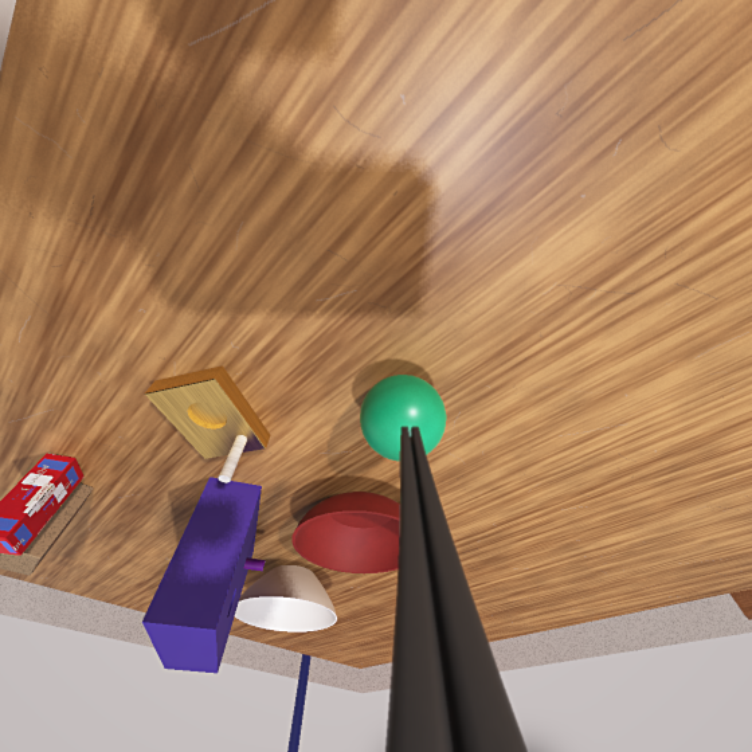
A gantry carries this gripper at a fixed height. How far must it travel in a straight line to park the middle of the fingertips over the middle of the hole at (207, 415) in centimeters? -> roughly 16.4 cm
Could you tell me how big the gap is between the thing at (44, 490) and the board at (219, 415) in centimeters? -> roughly 13.1 cm
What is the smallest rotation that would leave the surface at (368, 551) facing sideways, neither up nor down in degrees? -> roughly 36°
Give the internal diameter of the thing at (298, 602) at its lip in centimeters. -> roughly 12.8 cm
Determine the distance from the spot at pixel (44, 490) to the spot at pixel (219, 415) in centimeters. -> roughly 17.1 cm
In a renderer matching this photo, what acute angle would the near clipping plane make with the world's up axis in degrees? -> roughly 51°
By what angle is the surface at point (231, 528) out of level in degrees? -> roughly 90°
